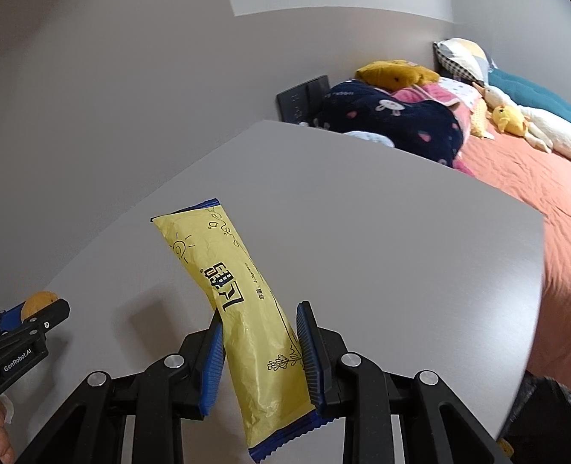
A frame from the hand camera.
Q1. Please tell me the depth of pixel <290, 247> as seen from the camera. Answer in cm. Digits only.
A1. 24.7

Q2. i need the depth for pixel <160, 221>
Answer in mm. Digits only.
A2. 143

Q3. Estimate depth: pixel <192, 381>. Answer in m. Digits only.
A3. 0.067

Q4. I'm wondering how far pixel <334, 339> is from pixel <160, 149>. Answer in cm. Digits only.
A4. 37.7

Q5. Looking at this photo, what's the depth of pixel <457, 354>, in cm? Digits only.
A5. 14.6

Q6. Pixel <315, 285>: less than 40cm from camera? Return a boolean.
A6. true

